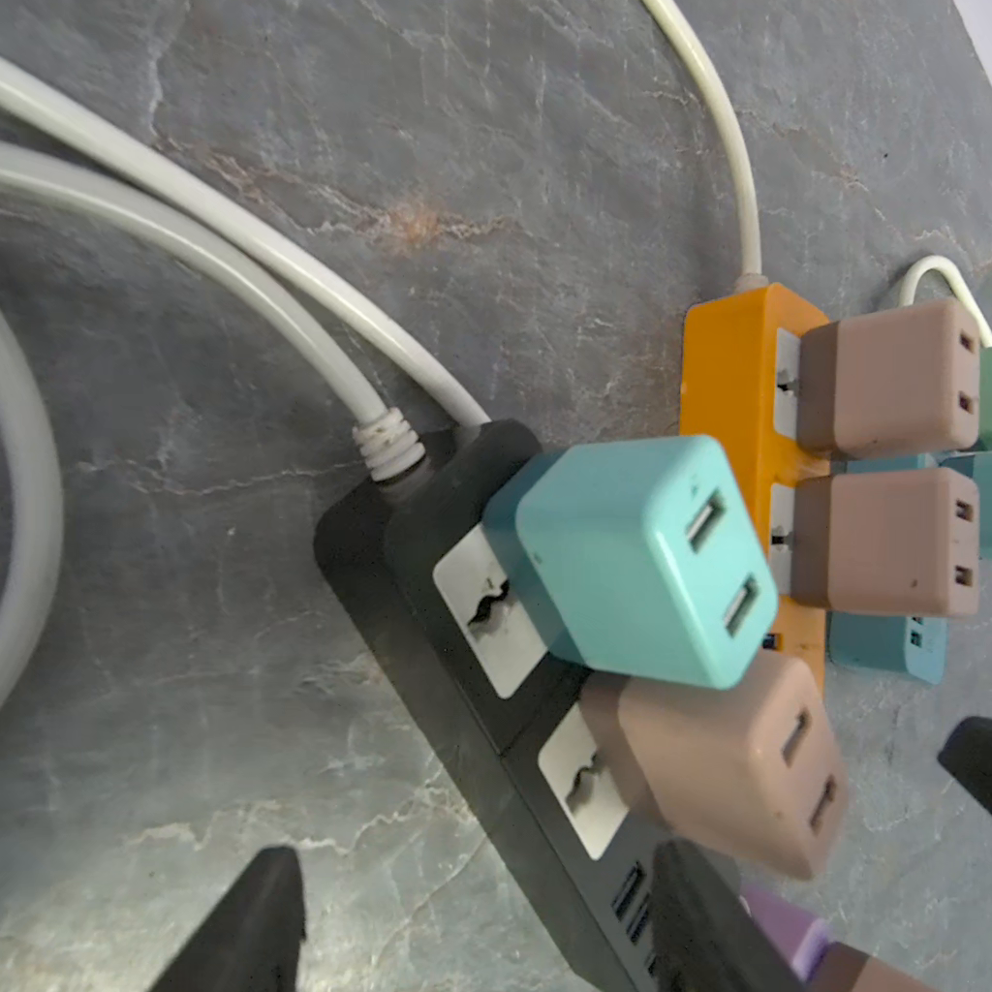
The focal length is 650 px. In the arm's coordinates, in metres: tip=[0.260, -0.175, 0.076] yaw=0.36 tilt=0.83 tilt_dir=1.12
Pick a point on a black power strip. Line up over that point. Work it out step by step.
Black power strip: pixel (391, 528)
Where the gripper would land: (278, 777)
Gap right in the picture ≈ 0.009 m
Gap up in the picture ≈ 0.050 m
Picture right, in the arm's axes = (cos(yaw), sin(yaw)) = (cos(0.36), sin(0.36)) = (0.936, 0.352)
Picture up, in the arm's axes = (-sin(yaw), cos(yaw)) = (-0.352, 0.936)
Move = gap right * picture right + gap up * picture up = 0.009 * (0.936, 0.352) + 0.050 * (-0.352, 0.936) = (-0.009, 0.050) m
Goal = tip + move = (0.260, -0.175) + (-0.009, 0.050) = (0.251, -0.125) m
Length of the move = sqrt((-0.009)^2 + 0.050^2) = 0.051 m
Lined up before the move (within 0.02 m)? 0.051 >= 0.02, so no
